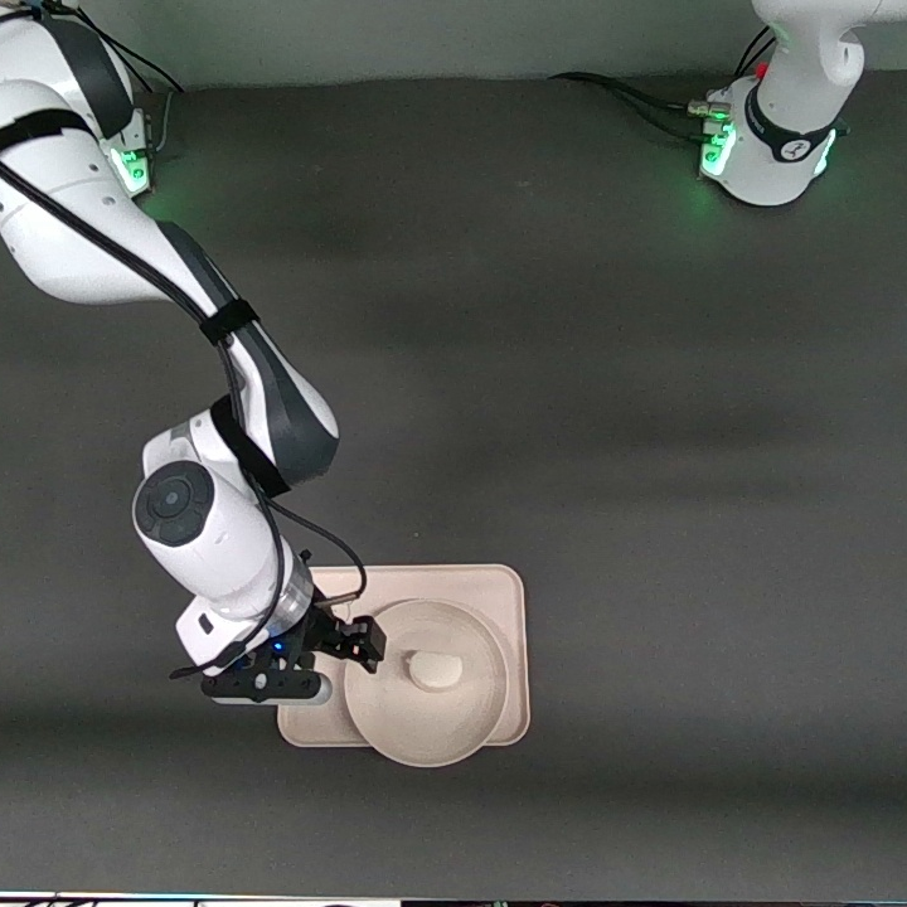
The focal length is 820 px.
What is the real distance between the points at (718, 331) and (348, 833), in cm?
81.9
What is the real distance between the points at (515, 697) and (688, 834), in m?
0.242
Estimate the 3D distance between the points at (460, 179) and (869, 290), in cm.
61.2
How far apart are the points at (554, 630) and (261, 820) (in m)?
0.416
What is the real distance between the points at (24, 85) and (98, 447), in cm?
57.0
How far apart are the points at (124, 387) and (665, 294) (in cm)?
78.6
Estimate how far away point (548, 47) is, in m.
1.296
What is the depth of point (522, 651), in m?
1.009
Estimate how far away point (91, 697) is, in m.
1.018
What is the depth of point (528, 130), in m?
1.281
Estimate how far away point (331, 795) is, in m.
0.969
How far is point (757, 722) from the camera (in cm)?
97.3
